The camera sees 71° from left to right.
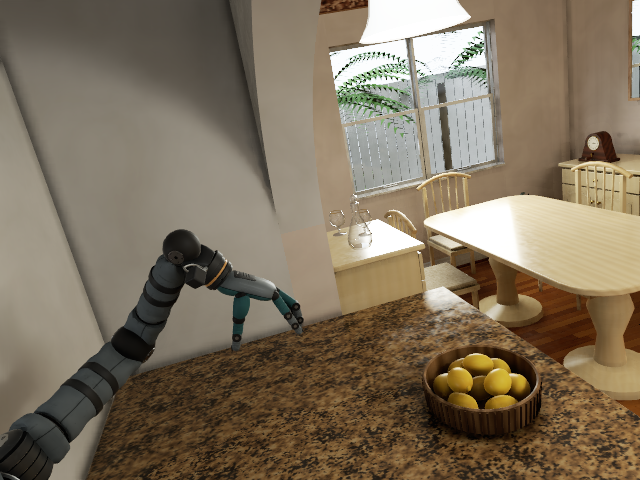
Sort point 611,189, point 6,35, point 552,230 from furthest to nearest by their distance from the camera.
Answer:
point 611,189
point 552,230
point 6,35

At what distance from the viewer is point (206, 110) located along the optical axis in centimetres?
148.1

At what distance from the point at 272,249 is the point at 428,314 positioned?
2.028 feet

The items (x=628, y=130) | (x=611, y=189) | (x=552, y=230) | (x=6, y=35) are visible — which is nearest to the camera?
(x=6, y=35)

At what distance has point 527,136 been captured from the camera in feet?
13.756

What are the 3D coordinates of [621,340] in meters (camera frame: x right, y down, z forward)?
(1.618, 0.539, 2.405)

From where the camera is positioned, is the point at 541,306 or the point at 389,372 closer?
the point at 389,372

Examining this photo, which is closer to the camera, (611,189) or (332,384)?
(332,384)

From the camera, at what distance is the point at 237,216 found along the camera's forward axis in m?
1.587

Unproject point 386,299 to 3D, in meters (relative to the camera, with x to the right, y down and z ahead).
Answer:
(0.287, 0.257, 1.935)

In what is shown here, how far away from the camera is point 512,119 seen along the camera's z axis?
13.499 ft

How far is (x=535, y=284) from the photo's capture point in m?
3.707

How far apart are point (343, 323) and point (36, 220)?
1.056m

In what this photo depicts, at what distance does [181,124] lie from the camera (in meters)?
1.472

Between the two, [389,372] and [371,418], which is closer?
[371,418]

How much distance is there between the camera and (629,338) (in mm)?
2789

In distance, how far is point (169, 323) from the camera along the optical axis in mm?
1619

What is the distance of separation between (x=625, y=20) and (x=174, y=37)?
144.42 inches

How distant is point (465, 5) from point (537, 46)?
79.8 cm

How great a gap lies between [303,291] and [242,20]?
0.946m

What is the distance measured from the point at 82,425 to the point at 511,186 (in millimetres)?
4257

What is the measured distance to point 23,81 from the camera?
1340 mm

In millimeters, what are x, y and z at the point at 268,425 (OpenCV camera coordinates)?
(-140, 503, 1215)
